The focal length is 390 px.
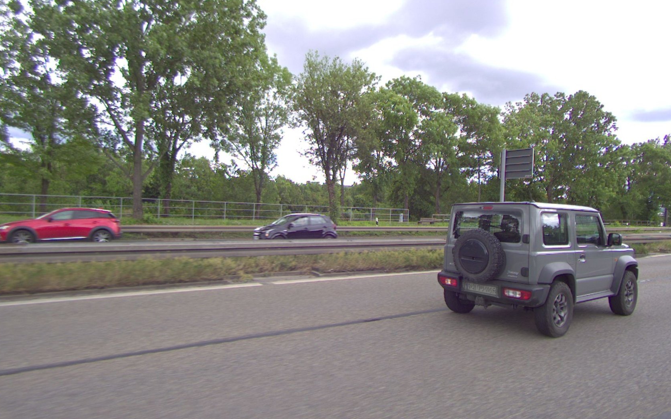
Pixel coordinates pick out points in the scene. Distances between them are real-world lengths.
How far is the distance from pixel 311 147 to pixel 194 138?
7.61 m

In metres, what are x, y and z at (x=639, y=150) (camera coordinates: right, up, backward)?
(53.57, 10.06, -71.18)

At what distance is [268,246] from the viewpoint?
377 inches

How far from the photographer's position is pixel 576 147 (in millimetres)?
52073

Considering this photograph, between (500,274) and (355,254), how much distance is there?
247 inches

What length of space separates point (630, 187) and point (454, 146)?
47394 mm

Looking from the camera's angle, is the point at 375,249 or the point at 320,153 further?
the point at 320,153

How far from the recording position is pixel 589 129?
52.0m

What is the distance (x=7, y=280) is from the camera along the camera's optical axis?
20.9ft

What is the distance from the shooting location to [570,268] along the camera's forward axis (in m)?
5.51

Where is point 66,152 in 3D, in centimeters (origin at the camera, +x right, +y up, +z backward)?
(-1658, 338, -2373)

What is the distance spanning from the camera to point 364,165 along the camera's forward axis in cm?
3724

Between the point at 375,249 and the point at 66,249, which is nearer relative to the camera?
the point at 66,249

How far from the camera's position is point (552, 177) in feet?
184

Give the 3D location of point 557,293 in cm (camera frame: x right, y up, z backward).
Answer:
(293, -107, -528)

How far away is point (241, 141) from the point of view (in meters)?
34.2

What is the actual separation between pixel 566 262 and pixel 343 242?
20.3ft

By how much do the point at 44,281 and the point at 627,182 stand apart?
8561cm

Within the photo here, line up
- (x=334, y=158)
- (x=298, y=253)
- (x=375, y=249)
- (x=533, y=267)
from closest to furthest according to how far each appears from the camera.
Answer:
(x=533, y=267), (x=298, y=253), (x=375, y=249), (x=334, y=158)

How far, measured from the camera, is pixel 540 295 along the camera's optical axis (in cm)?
508

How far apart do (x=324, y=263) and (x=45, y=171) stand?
22643 millimetres

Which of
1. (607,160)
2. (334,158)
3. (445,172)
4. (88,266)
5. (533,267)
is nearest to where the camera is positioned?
(533,267)

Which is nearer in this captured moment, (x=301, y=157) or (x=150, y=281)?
(x=150, y=281)
